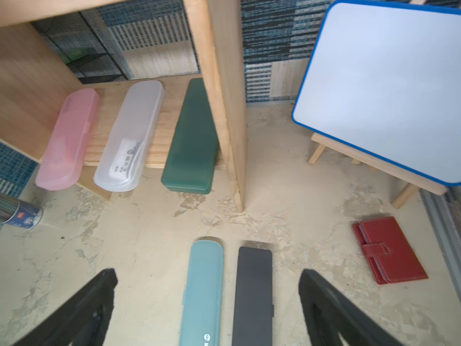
- To push the frosted case at (x=130, y=135) off the farther of the photo's left and right edges, which side of it do I poke, left or right?
- left
- If we cropped this photo down to only its right half, would the frosted case at (x=130, y=135) still be in it?
- no
